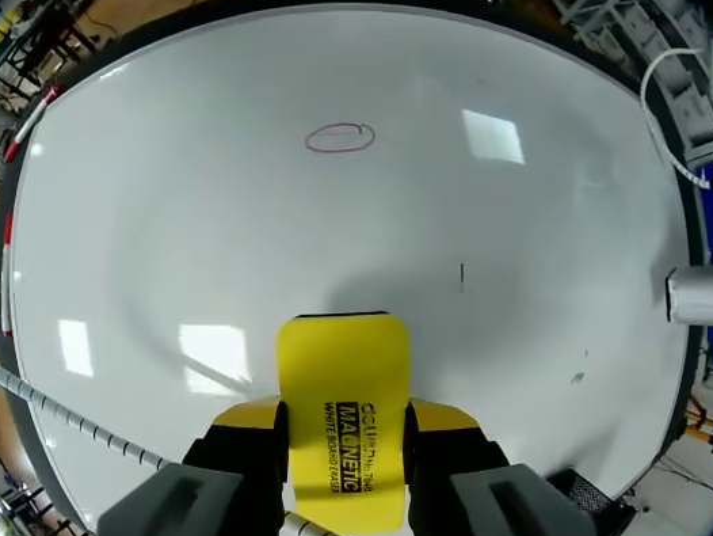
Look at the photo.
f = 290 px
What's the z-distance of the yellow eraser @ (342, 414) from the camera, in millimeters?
89
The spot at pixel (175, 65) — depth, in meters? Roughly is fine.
0.16
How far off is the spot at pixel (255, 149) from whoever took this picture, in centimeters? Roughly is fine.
16
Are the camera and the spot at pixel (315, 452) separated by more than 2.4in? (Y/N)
Y
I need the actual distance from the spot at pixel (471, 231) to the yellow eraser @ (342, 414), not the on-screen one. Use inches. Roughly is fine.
5
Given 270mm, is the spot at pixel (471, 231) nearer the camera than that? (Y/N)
Y
